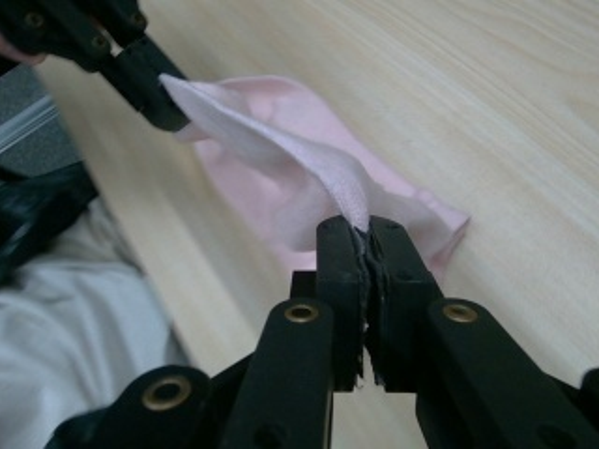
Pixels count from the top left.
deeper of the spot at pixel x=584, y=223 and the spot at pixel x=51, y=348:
The spot at pixel x=51, y=348.
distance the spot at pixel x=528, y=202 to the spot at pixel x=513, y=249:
0.027 m.
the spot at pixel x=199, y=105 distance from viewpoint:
0.169 m.
